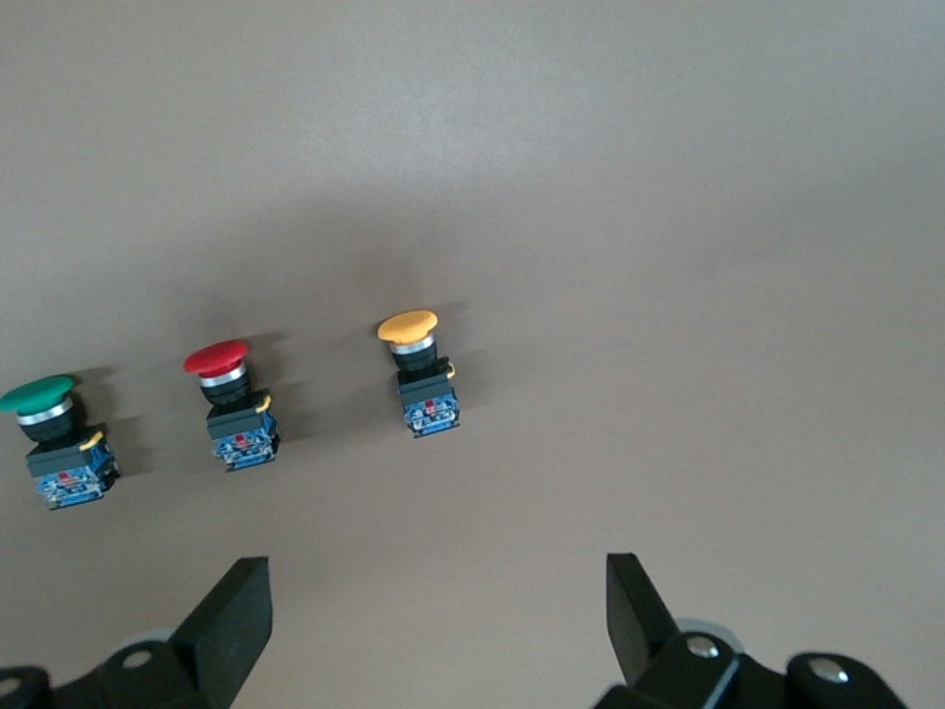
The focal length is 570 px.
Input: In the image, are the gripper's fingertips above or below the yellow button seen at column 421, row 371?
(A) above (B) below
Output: (B)
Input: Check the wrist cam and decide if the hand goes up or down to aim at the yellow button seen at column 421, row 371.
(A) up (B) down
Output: (A)
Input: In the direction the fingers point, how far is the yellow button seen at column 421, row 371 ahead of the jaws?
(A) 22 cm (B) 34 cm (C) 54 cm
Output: (A)
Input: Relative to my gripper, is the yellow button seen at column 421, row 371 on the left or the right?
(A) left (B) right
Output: (A)
